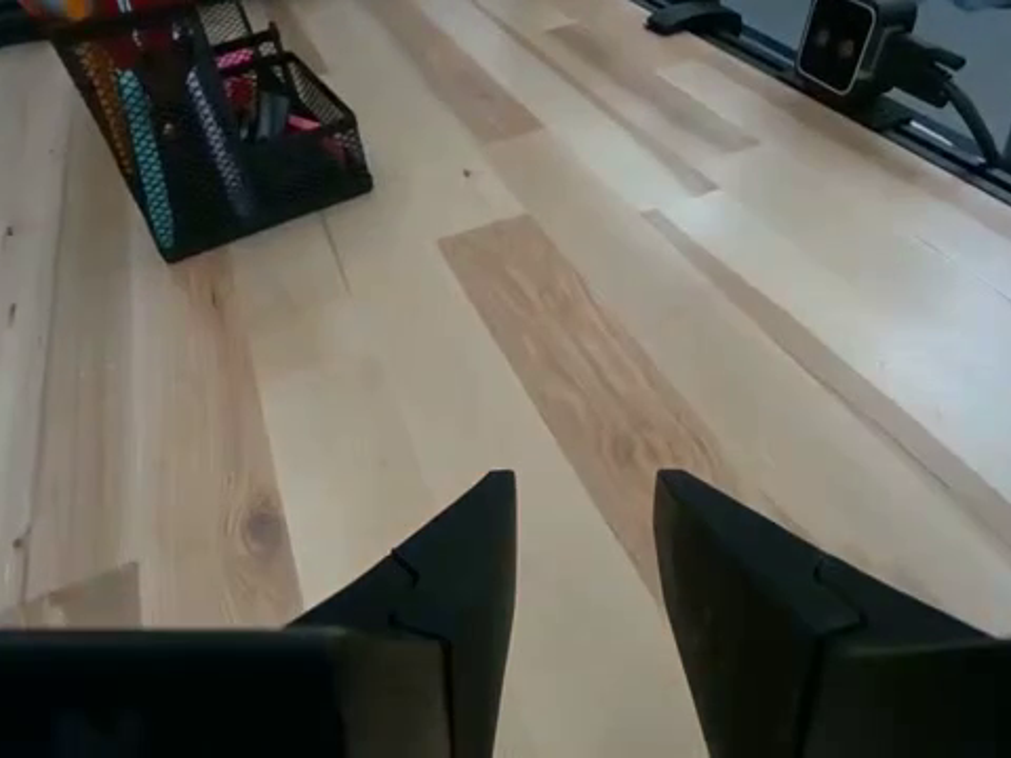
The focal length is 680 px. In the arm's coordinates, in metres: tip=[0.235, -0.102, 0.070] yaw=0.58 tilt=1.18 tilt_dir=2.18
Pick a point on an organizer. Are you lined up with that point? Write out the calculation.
Organizer: at (209, 127)
Spot straight below the gripper: (592, 713)
Error right in the picture: about -0.152 m
Error up in the picture: about 0.228 m
Picture right, in the arm's axes = (cos(yaw), sin(yaw)) = (cos(0.58), sin(0.58)) = (0.836, 0.548)
Picture up, in the arm's axes = (-sin(yaw), cos(yaw)) = (-0.548, 0.836)
Move = error right * picture right + error up * picture up = -0.152 * (0.836, 0.548) + 0.228 * (-0.548, 0.836) = (-0.252, 0.107) m
Target = tip + move = (0.235, -0.102) + (-0.252, 0.107) = (-0.017, 0.005) m
Length of the move = sqrt((-0.252)^2 + 0.107^2) = 0.274 m
Lined up (within 0.02 m)? 0.274 >= 0.02, so no
